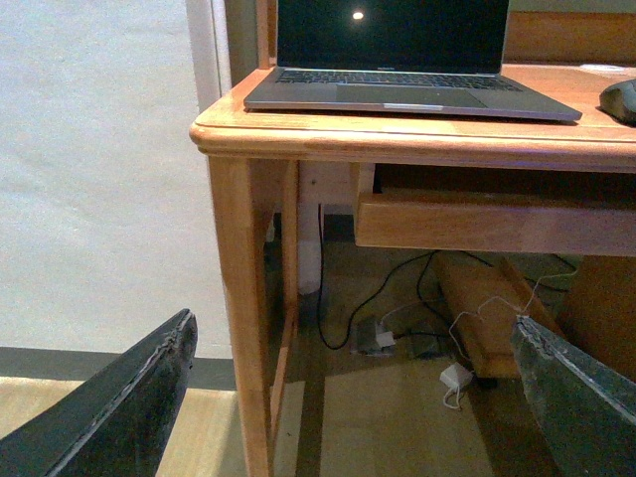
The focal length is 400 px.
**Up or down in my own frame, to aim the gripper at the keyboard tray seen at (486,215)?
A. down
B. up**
A

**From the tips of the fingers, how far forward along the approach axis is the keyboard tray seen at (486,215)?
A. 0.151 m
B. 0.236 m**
B

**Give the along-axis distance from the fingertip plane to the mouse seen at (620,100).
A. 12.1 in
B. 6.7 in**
A

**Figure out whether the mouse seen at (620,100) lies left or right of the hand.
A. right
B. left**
A

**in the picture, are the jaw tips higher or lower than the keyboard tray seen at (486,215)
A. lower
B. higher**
A

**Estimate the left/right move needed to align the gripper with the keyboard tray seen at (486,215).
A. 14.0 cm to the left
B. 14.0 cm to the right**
B

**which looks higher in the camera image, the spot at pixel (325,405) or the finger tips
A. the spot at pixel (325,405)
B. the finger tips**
B

